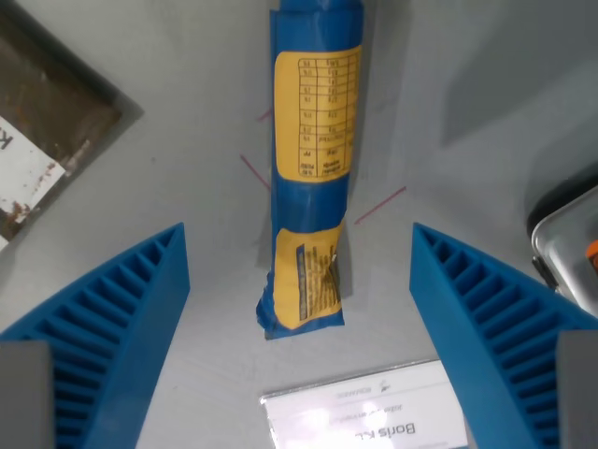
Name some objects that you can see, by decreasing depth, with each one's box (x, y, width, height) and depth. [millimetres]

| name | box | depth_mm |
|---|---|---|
| white name badge | [261, 361, 207, 88] | 306 |
| silver metal case | [532, 186, 66, 130] | 247 |
| brown package | [0, 8, 121, 232] | 238 |
| blue plastic tube package | [257, 0, 106, 339] | 201 |

